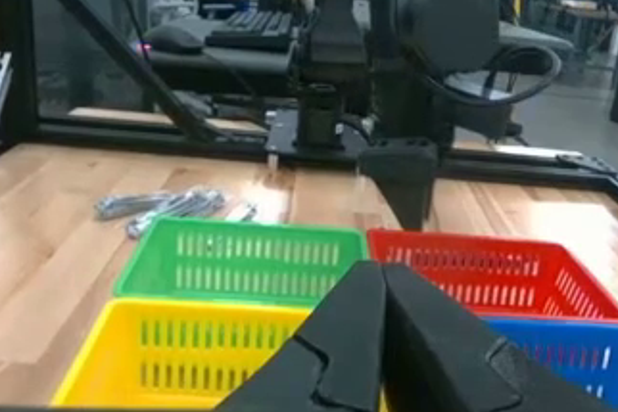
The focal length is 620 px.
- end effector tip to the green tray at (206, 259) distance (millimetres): 359
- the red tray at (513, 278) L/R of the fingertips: right
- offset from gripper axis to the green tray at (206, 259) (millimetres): left 102, down 158
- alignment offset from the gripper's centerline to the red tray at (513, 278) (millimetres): right 127, down 180
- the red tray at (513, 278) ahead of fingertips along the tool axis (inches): 12.5
